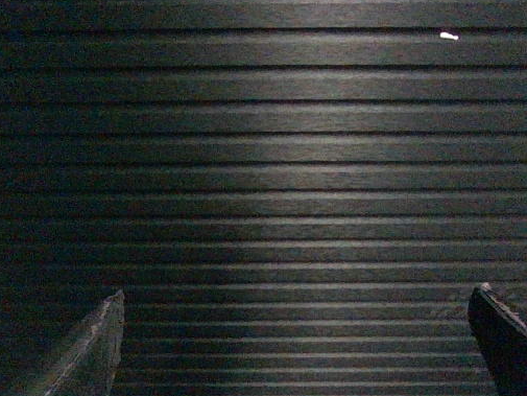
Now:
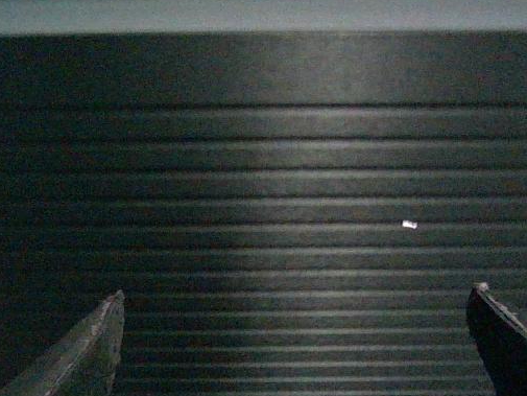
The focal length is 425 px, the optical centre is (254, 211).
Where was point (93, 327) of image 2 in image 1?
on the gripper
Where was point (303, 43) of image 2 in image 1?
out of view
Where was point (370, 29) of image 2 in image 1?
out of view
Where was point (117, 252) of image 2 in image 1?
[115, 171]
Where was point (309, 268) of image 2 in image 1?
[315, 191]
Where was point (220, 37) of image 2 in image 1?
out of view
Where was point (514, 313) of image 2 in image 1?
on the gripper
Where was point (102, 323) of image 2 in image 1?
on the gripper
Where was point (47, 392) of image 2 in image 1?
on the gripper
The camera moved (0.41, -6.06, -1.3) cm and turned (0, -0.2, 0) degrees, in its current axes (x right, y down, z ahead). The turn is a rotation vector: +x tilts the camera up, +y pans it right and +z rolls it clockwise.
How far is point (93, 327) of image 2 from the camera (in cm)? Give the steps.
Match in image 1: it moves with the camera, so can't triangulate
Estimated depth ≈ 8.6 cm
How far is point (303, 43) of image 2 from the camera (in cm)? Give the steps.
Match in image 1: out of view, so can't triangulate
Estimated depth ≈ 24.9 cm
